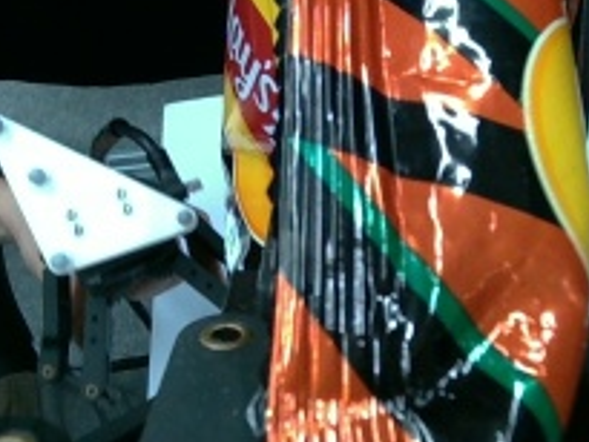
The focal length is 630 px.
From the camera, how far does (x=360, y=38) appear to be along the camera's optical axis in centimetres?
7.2

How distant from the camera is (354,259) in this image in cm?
6.8

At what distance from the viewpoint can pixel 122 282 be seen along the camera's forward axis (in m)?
0.310

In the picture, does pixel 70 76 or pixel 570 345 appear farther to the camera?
pixel 70 76

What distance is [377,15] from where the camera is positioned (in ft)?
0.237

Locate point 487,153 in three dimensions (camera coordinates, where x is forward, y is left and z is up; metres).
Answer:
(0.067, -0.021, 0.007)

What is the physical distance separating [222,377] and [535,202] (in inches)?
1.57

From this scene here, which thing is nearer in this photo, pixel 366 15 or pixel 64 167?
pixel 366 15

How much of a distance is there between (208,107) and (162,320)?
0.218 m

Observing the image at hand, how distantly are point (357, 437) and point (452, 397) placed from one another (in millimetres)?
10

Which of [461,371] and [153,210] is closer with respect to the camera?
[461,371]

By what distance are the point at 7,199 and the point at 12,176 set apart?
0.495ft

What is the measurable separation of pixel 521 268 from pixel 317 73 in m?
0.032

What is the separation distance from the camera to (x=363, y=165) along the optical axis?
70mm

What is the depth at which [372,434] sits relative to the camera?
2.47 inches

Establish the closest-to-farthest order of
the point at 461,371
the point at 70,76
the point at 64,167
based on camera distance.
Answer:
the point at 461,371 < the point at 64,167 < the point at 70,76

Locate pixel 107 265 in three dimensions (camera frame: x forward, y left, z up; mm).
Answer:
(290, 85, -20)

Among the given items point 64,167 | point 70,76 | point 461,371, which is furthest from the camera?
point 70,76

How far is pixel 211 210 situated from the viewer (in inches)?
20.20

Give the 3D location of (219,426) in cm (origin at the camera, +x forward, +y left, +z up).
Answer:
(6.5, 0.8, -2.1)

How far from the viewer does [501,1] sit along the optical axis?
69 mm

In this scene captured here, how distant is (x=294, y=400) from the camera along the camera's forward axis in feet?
0.213
